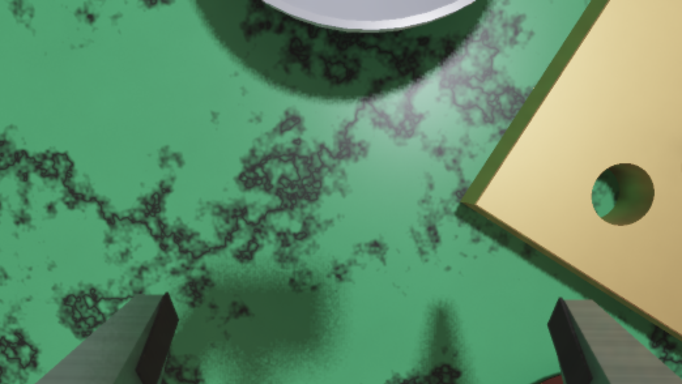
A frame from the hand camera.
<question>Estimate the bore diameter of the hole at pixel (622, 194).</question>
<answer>2.3 centimetres</answer>
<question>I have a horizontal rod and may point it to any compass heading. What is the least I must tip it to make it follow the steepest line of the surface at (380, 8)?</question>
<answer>54 degrees</answer>
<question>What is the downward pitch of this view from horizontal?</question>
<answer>88 degrees</answer>
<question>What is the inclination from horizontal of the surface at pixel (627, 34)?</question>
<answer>0 degrees</answer>
